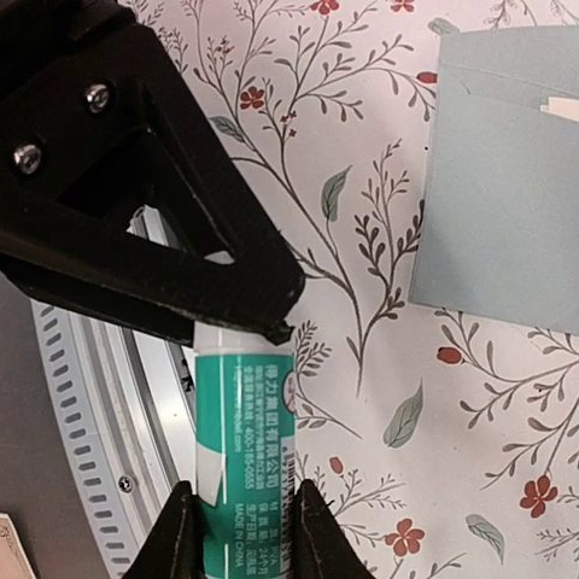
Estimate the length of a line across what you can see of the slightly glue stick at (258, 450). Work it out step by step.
True span ≈ 2.1 cm
Edge pixels: (197, 451), (294, 450)
Span in the image = √((294 - 197)² + (451 - 450)²) = 97 px
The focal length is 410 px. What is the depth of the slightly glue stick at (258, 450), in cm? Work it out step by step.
Distance = focal length × true span / span in the image = 410 × 2.1 / 97 = 8.9 cm
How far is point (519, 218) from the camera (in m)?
0.147
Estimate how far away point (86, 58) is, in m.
0.081
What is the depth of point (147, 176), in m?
0.112
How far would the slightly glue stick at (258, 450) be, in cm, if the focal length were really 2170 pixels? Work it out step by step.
Distance = focal length × true span / span in the image = 2170 × 2.1 / 97 = 47.0 cm
